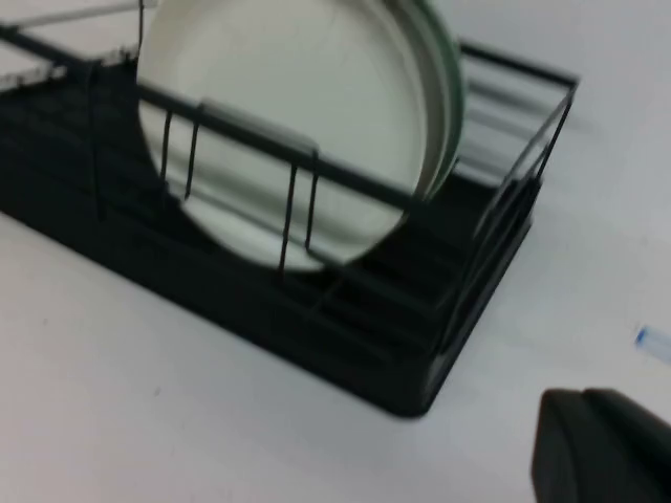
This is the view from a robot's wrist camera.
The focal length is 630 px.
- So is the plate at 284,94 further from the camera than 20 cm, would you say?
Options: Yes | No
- Yes
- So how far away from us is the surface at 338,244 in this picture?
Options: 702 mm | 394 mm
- 394 mm
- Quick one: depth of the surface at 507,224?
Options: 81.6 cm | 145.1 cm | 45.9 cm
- 45.9 cm
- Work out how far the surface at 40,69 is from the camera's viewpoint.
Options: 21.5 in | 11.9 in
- 21.5 in
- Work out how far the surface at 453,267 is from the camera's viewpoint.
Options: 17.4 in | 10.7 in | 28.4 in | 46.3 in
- 17.4 in
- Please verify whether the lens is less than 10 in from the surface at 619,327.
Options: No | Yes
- No
